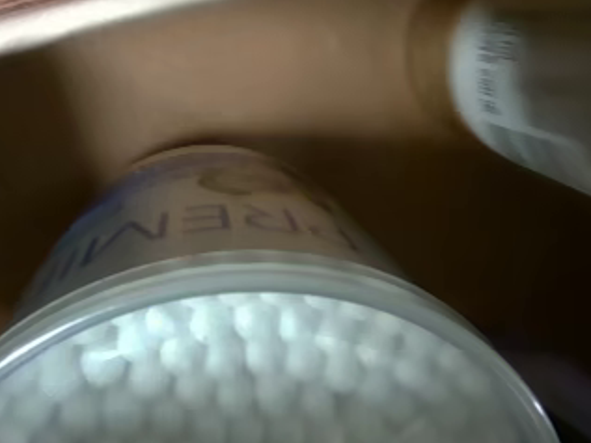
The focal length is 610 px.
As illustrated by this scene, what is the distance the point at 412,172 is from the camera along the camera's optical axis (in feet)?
0.57

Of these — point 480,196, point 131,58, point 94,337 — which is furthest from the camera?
point 480,196

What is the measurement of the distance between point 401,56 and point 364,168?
0.103 feet

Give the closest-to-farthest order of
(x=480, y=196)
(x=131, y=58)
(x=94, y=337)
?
(x=94, y=337), (x=131, y=58), (x=480, y=196)

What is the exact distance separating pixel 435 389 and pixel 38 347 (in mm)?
44

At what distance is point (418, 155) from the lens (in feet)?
0.56

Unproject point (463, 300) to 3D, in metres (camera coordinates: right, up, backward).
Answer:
(0.051, -0.024, -0.191)

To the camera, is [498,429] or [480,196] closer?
[498,429]

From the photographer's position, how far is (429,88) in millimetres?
165

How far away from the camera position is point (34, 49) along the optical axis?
0.456 feet

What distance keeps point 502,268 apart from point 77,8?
0.465ft

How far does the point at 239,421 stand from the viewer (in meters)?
0.07

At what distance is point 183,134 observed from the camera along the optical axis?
0.15 meters

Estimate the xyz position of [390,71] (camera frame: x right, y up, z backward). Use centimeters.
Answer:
(2.5, 4.0, -16.2)

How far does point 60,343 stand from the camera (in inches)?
2.45

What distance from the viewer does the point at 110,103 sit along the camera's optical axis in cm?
14.8

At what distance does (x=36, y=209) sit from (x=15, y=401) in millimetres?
98

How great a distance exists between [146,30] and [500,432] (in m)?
0.12

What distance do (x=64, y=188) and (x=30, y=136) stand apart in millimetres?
15

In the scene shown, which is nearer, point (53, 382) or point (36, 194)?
point (53, 382)

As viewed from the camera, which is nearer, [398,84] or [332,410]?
[332,410]

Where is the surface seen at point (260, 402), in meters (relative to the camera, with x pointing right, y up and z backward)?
(-0.004, -0.020, -0.068)

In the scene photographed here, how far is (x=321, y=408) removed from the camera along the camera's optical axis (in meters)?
0.07
